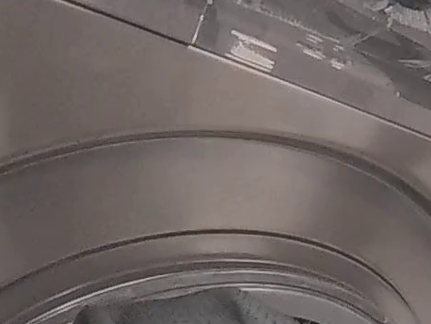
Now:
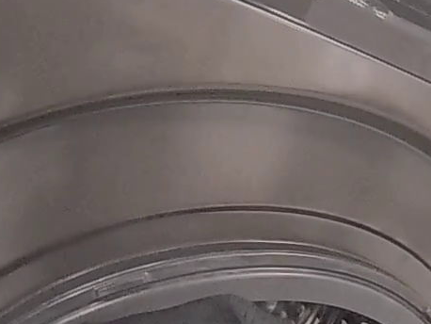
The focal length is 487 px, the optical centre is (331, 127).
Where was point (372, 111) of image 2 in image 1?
[329, 146]
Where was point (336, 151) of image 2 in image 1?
[298, 180]
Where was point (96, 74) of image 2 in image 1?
[84, 120]
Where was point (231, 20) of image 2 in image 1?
[201, 70]
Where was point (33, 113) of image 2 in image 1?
[29, 153]
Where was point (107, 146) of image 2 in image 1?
[94, 180]
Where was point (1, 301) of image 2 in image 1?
[0, 316]
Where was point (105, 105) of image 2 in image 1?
[93, 145]
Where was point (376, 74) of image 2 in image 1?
[333, 113]
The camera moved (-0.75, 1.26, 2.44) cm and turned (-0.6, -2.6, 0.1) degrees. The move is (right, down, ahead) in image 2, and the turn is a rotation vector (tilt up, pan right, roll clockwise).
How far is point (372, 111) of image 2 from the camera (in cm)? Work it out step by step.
Match in image 1: (329, 146)
Lens distortion: small
Without the rotation = (329, 146) rotated by (0.6, 2.6, -0.1) degrees = (351, 141)
Parallax in y = 141 − 111 = 30 px
Pixels from centre = 141 − 127 = 14 px
Depth = (focal length × move down − pixels from centre × move ahead) / parallax = (487 × 1.26 − 14 × 2.44) / 30 = (613.62 − 34.16) / 30 = 579.46 / 30 = 19.3 cm
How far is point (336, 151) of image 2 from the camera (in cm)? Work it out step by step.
Match in image 1: (298, 180)
Lens distortion: small
Without the rotation = (298, 180) rotated by (0.6, 2.6, -0.1) degrees = (320, 175)
Parallax in y = 175 − 151 = 24 px
Pixels from centre = 175 − 127 = 48 px
Depth = (focal length × move down − pixels from centre × move ahead) / parallax = (487 × 1.26 − 48 × 2.44) / 24 = (613.62 − 117.12) / 24 = 496.5 / 24 = 20.7 cm
